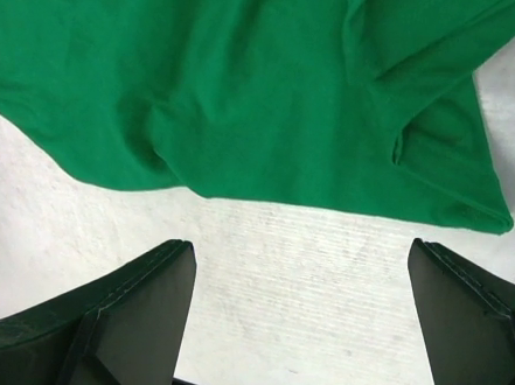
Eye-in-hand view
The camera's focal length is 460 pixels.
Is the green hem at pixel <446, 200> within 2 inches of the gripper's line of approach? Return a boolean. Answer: False
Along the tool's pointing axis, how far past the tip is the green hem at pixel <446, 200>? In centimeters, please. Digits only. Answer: 5.7
